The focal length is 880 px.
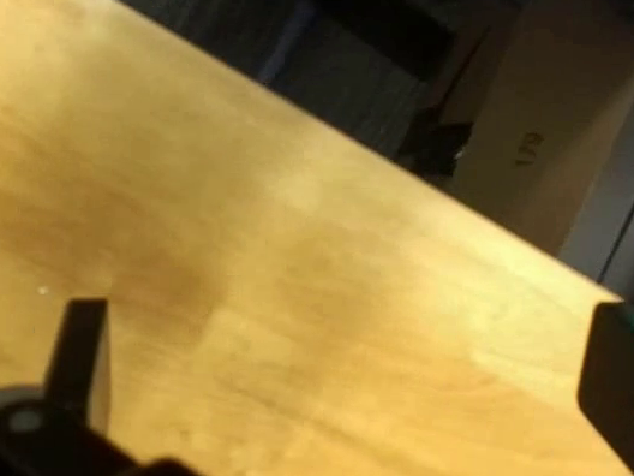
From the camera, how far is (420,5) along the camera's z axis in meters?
1.24

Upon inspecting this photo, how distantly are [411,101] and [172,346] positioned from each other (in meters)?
0.86

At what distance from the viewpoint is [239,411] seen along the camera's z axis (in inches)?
19.02

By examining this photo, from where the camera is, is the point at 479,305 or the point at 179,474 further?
the point at 479,305

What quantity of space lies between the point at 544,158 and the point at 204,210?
578mm

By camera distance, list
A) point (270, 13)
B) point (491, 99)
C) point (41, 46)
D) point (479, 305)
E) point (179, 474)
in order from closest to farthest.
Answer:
point (179, 474)
point (41, 46)
point (479, 305)
point (491, 99)
point (270, 13)

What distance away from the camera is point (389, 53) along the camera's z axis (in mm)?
1244

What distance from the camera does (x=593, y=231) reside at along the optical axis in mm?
1193

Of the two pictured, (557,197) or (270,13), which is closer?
(557,197)

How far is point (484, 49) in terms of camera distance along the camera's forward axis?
1.11 m

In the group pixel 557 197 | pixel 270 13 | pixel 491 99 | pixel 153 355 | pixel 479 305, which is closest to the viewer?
pixel 153 355

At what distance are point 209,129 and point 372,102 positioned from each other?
816 mm

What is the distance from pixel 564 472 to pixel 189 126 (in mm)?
301

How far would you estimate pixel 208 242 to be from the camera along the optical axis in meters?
0.47

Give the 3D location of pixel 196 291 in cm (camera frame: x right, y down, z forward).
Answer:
(-6.5, 2.9, 46.8)

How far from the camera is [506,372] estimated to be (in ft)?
1.71

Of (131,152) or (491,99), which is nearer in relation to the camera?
(131,152)

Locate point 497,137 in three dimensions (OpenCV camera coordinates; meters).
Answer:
(0.198, -0.111, 1.028)

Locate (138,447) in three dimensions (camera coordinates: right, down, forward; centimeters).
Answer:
(-9.8, 11.5, 47.1)

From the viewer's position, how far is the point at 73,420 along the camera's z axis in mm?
110

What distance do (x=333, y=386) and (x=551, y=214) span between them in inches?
19.46

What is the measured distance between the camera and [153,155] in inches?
17.78

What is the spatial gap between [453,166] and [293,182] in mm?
632
